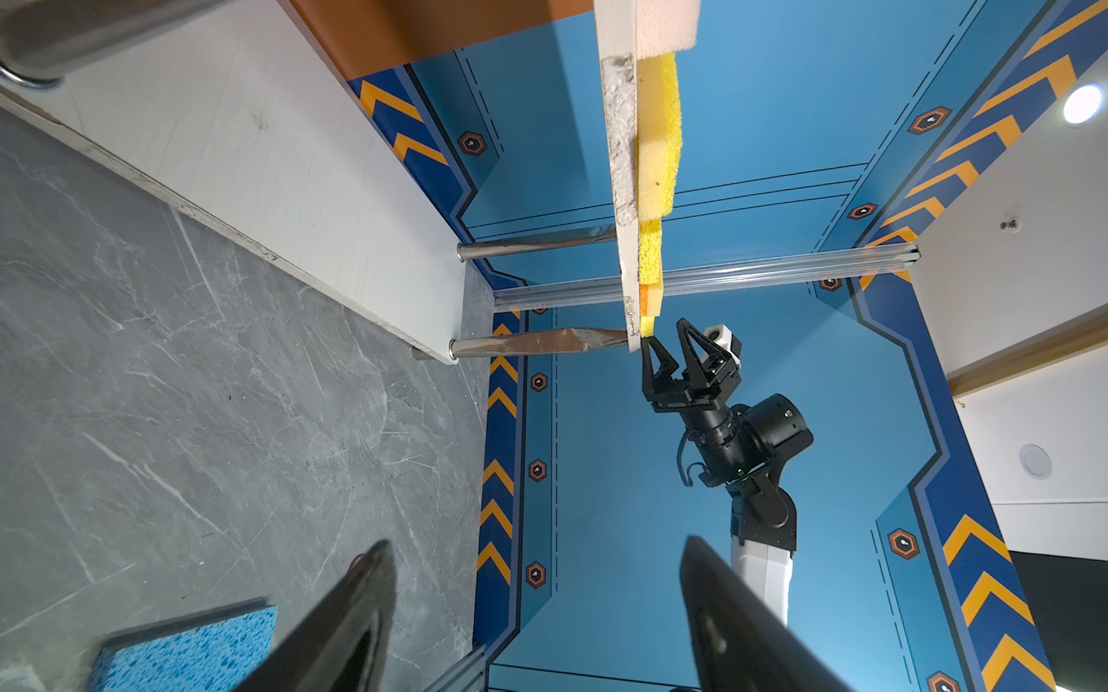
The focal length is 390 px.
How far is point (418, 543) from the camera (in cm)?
58.9
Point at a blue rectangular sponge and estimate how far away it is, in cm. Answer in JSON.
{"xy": [202, 659], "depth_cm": 28.6}
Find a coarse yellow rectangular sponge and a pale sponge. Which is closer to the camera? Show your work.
Coarse yellow rectangular sponge: pixel (659, 97), depth: about 19.4 cm
Pale sponge: pixel (667, 27), depth: about 16.4 cm
Comparison: 16.4 < 19.4
Closer: pale sponge
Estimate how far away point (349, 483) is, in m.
0.46
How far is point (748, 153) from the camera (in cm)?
63.2
